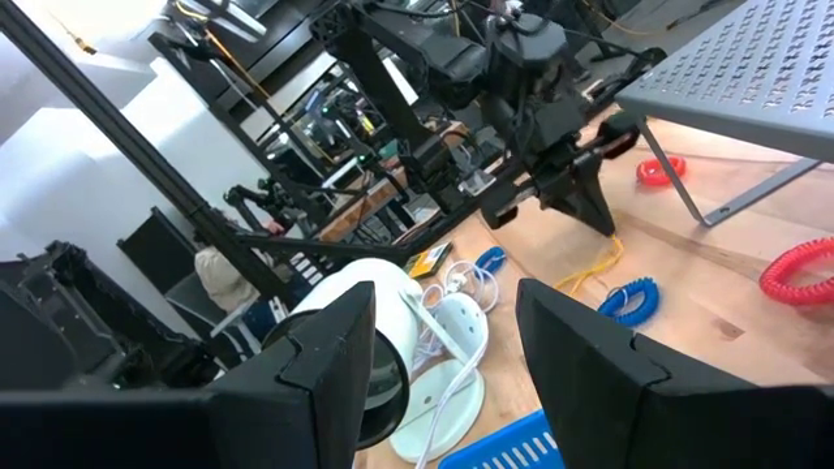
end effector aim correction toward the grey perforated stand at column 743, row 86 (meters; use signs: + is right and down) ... (0.156, -0.051)
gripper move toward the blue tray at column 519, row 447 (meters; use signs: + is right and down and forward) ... (0.050, 0.149, 0.093)
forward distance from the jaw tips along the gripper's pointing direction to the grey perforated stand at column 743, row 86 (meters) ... 0.131
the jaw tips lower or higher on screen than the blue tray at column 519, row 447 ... higher
